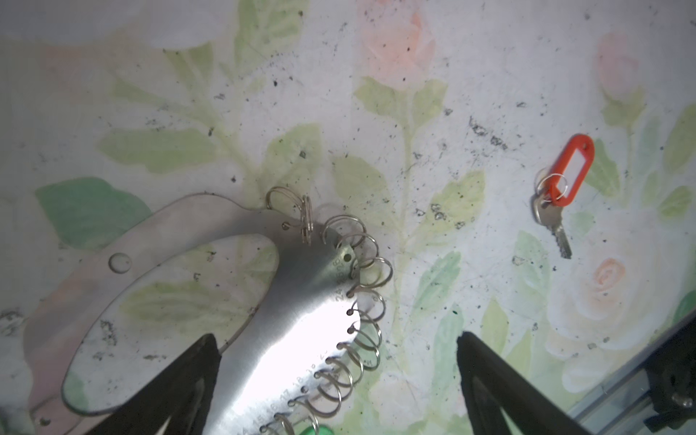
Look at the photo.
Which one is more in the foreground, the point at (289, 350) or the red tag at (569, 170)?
The point at (289, 350) is in front.
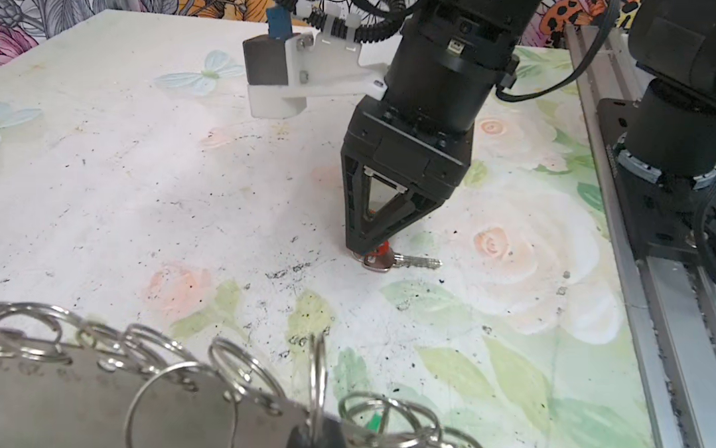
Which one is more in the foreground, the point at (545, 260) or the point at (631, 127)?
The point at (545, 260) is in front.
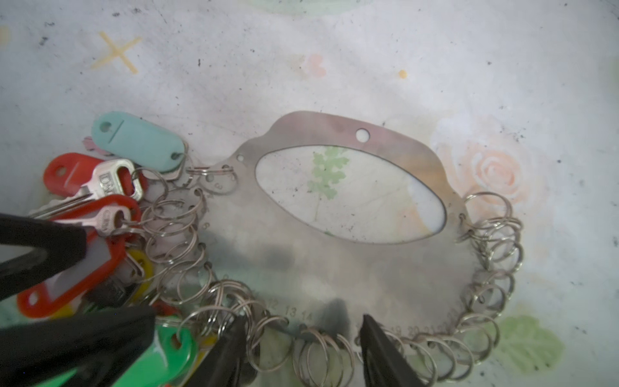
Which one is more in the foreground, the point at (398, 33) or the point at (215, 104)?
The point at (215, 104) is in front.
